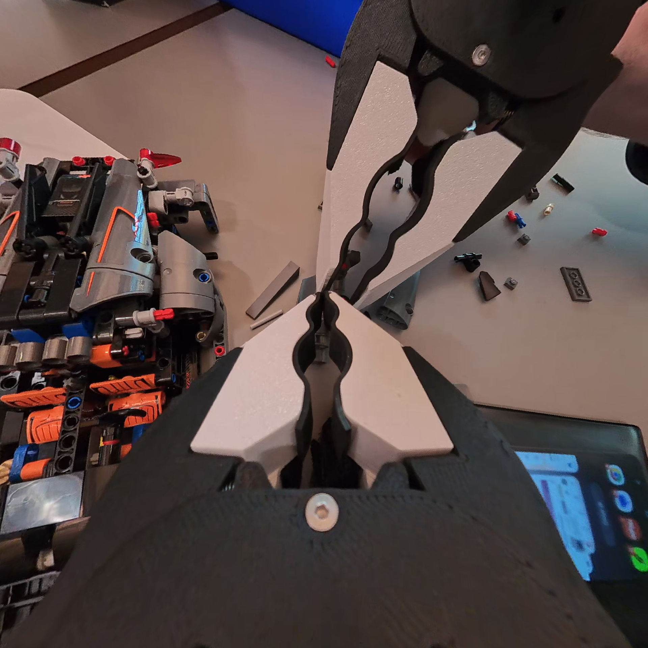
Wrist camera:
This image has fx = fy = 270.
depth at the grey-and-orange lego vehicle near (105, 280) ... 11.5 centimetres
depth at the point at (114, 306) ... 12.3 centimetres
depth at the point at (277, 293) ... 18.8 centimetres
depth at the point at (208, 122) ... 24.8 centimetres
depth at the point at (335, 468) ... 14.7 centimetres
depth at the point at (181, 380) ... 15.1 centimetres
